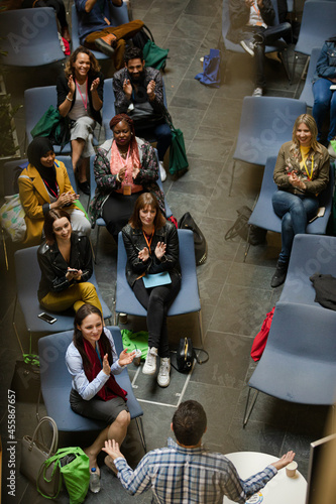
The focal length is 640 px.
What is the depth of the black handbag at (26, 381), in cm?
304.5
